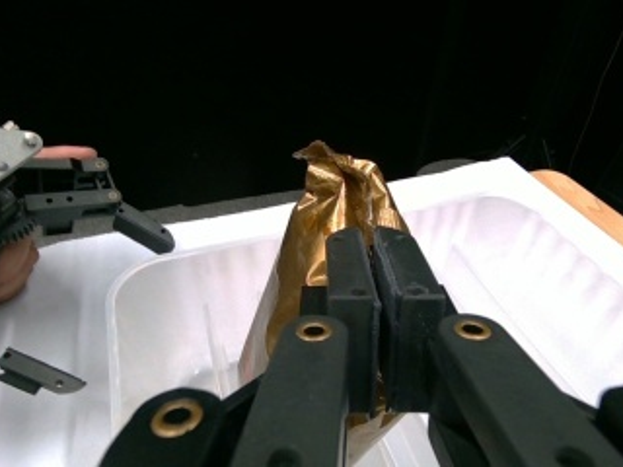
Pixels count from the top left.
Input: Order point column 261, row 115 and point column 39, row 359 by distance to the camera: which is closest?
Output: Point column 39, row 359
Input: What's the camera's distance to point column 534, row 109?
Output: About 1229 mm
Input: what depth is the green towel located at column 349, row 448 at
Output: Green towel not found
Input: Find the bag and give the pixel.
Output: column 333, row 220
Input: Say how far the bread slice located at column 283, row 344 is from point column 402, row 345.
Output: Bread slice not visible
